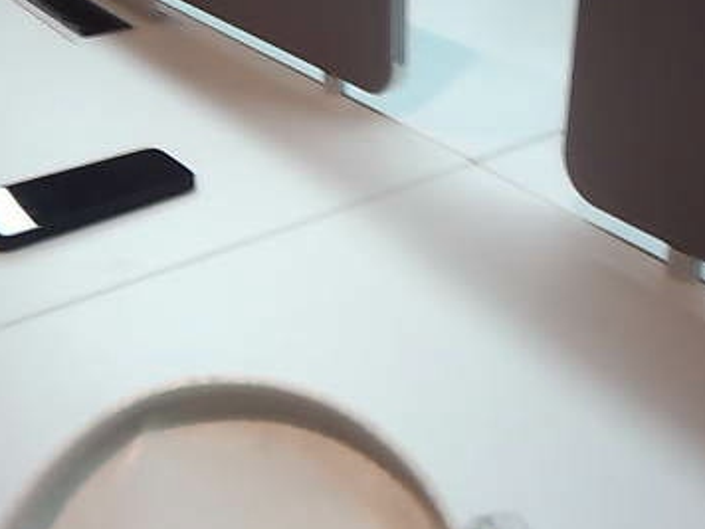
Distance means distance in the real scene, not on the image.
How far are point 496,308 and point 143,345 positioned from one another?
21.8cm

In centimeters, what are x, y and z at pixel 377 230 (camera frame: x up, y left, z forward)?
(2.4, -1.8, 65.1)

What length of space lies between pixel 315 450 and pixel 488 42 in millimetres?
952

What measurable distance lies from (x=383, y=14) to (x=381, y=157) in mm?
120

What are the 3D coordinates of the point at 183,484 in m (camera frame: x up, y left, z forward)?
(-0.023, 0.018, 0.097)

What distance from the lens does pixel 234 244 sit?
2.088 feet

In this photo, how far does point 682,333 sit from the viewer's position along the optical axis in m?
0.548

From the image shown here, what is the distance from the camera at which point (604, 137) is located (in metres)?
0.593

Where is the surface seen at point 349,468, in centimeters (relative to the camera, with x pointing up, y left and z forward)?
(-2.2, 0.0, 10.0)

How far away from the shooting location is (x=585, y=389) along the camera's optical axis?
19.93 inches

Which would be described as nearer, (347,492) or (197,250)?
(347,492)

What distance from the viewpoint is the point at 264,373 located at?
0.516 m

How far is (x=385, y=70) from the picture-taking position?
77.6 cm

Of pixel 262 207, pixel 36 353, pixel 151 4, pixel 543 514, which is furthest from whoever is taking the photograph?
pixel 151 4

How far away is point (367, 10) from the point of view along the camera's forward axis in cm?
76.3

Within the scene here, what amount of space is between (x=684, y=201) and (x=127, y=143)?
463 millimetres

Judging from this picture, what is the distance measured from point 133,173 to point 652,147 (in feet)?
1.266

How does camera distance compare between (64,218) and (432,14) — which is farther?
(432,14)

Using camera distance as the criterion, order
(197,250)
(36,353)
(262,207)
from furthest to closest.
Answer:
(262,207)
(197,250)
(36,353)

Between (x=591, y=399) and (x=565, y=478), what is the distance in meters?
0.062

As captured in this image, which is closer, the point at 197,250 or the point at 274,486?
the point at 274,486

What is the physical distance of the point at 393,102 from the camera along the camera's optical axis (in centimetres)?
86.3

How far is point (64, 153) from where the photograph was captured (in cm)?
76.5
